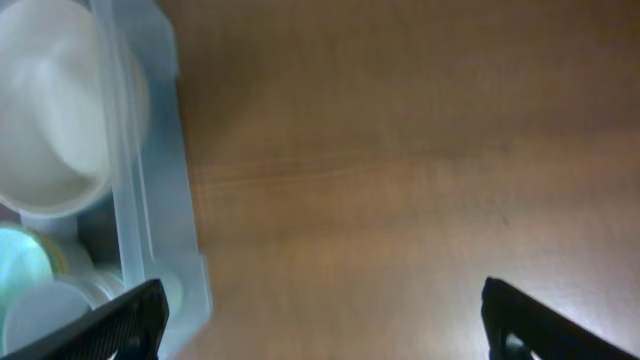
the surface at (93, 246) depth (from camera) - 14.3 inches
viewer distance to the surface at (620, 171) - 12.0 inches
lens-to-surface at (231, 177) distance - 13.8 inches
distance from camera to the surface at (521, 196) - 12.3 inches
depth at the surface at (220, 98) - 14.2 inches
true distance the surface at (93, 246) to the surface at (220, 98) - 8.7 inches
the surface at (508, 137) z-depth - 12.6 inches
